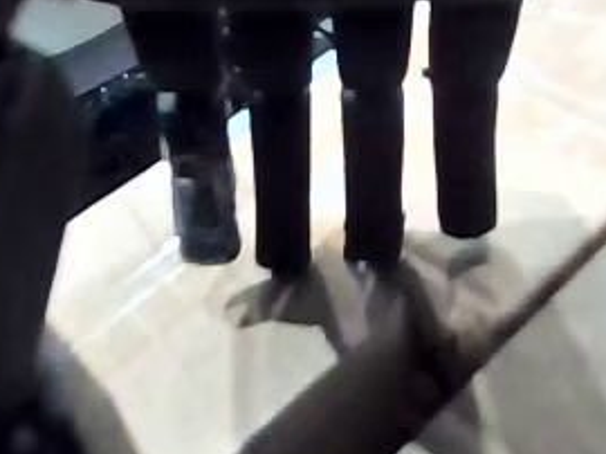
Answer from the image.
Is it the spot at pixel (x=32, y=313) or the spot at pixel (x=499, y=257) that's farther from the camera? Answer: the spot at pixel (x=499, y=257)
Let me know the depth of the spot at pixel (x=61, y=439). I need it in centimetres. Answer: ~11.5 cm
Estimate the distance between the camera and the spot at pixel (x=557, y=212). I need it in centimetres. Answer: ~13.3 cm
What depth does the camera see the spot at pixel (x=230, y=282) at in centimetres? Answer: ~13.9 cm
